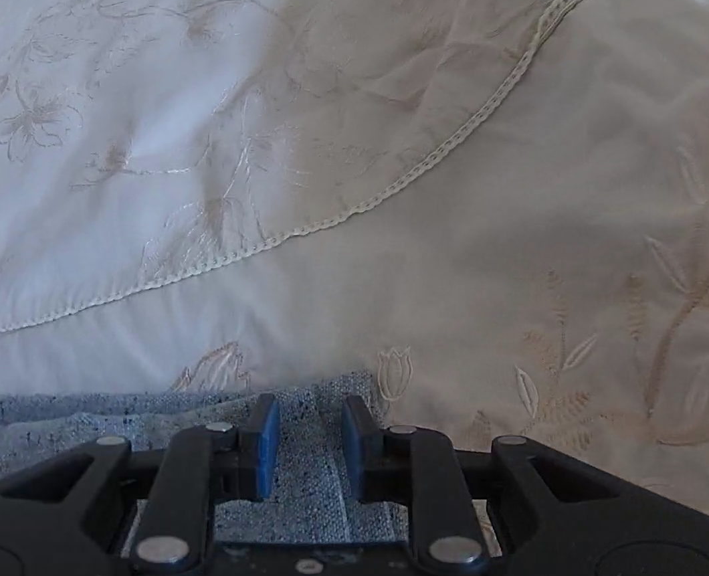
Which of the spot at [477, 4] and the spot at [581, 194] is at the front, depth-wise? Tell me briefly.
Pretty sure it's the spot at [581, 194].

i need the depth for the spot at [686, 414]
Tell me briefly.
Somewhere near 5 in.

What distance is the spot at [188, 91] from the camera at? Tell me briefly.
Depth: 11 in.

